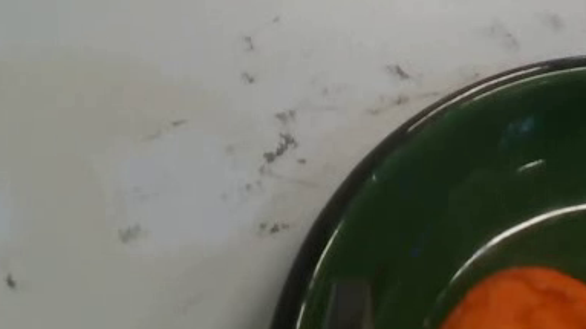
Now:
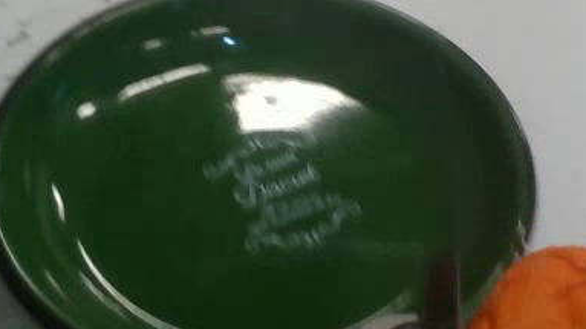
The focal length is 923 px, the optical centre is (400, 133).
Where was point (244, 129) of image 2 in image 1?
out of view
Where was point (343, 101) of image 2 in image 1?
out of view
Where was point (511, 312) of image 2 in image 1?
moved
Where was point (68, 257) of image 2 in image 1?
out of view
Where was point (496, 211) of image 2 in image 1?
out of view
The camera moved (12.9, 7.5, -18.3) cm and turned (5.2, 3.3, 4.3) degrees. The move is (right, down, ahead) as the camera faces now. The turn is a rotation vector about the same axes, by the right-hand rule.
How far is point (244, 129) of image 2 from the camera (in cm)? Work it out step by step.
Match in image 1: out of view, so can't triangulate
Depth by eye ≈ 43.4 cm
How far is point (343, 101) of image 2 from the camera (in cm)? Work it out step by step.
Match in image 1: out of view, so can't triangulate
Depth by eye ≈ 45.6 cm
